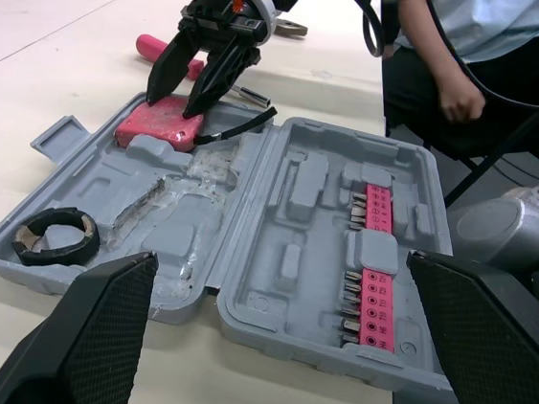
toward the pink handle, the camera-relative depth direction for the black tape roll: farther
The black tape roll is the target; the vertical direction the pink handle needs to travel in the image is down.
